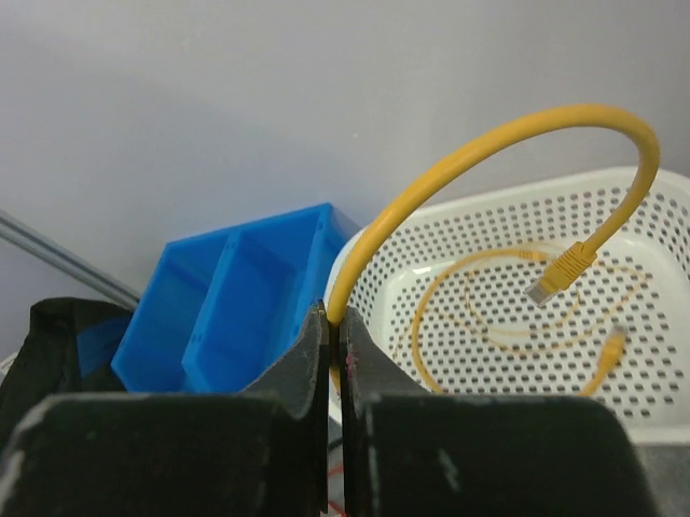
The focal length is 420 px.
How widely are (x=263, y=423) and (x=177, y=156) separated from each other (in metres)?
0.517

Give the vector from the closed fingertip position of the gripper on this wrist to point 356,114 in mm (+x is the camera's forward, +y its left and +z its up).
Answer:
(258, -15, 161)

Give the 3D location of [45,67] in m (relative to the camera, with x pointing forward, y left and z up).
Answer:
(0.419, 0.299, 0.193)

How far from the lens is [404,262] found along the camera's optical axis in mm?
525

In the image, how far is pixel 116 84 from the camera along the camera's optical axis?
0.423 meters

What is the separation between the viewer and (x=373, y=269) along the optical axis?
518 millimetres

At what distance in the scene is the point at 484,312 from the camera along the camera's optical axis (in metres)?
0.459

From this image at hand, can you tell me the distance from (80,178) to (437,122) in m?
0.473

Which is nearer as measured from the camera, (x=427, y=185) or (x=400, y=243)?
(x=427, y=185)

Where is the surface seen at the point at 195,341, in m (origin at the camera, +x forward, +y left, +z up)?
(0.496, 0.174, -0.097)

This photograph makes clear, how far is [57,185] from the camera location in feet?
1.915

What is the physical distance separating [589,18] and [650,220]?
0.197 meters

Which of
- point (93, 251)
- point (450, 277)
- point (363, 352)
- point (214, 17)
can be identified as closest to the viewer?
point (363, 352)

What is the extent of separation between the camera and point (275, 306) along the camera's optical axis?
24.07 inches

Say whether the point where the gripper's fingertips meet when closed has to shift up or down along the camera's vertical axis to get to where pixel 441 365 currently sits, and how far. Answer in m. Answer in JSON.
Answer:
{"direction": "down", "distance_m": 0.092}

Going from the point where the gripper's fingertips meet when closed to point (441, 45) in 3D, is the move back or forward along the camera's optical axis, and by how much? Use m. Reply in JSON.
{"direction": "forward", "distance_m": 0.188}

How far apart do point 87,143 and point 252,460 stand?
1.899ft

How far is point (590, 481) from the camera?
0.030 meters

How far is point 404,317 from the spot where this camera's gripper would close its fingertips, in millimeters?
363

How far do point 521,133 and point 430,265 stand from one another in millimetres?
422

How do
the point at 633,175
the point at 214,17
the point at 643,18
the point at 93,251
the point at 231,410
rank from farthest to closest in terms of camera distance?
the point at 93,251
the point at 633,175
the point at 214,17
the point at 643,18
the point at 231,410

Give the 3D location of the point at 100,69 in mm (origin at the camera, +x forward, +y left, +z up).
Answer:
(411, 239, 187)

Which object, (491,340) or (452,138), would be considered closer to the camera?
(452,138)

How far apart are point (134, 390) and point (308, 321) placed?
540 mm

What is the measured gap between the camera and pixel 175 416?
0.108 ft

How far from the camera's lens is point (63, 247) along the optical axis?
2.398ft

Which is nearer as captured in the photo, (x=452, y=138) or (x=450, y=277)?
(x=452, y=138)
